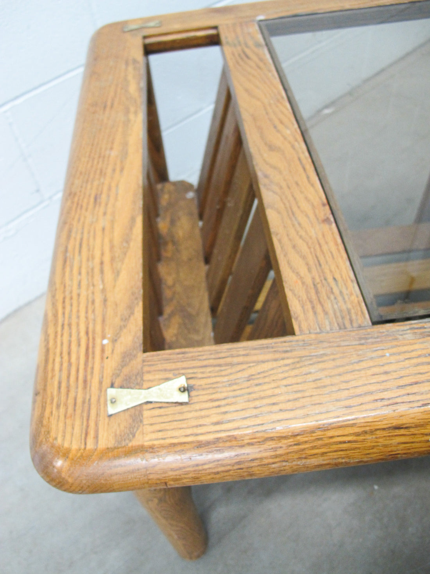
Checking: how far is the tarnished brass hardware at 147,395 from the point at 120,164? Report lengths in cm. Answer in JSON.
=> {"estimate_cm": 26.8}
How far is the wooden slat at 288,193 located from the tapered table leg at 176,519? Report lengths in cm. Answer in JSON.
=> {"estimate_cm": 39.6}
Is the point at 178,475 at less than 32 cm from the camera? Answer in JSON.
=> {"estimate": false}
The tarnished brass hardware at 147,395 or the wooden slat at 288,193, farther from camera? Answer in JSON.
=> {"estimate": "wooden slat"}
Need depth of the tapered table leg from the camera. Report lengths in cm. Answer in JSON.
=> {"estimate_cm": 78.8}
